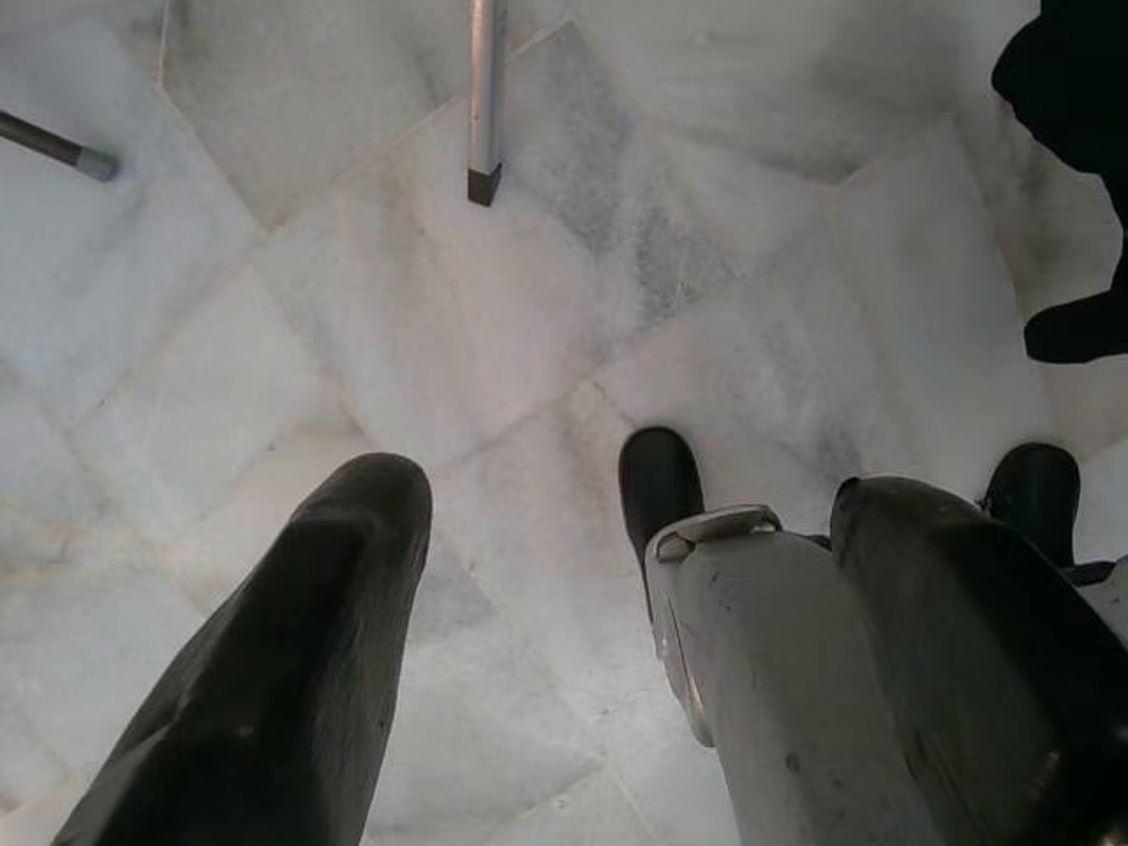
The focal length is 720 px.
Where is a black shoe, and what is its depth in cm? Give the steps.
Pixel: (660, 483)
Edge pixels: (623, 512), (702, 496)
Size in the image = √((702 − 623)² + (512 − 496)²) = 81 px
Real size ≈ 7.0 cm
Depth = focal length × real size / size in the image = 720 × 7.0 / 81 = 62.2 cm
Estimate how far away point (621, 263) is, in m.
0.63
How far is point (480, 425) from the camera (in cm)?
65.7
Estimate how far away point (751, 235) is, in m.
0.62
